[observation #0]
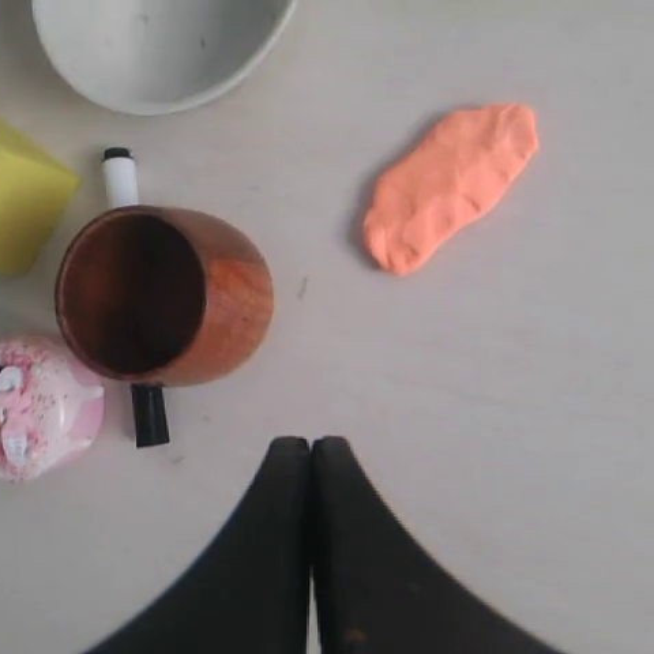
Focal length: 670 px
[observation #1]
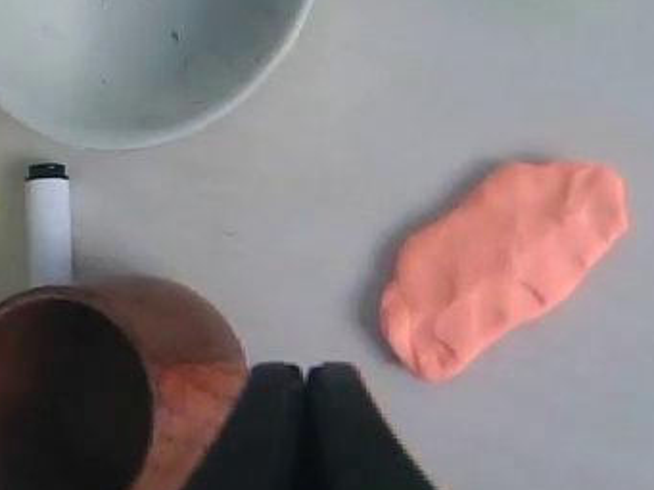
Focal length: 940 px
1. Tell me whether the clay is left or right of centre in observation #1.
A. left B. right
B
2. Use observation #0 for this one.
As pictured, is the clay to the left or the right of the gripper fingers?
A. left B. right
B
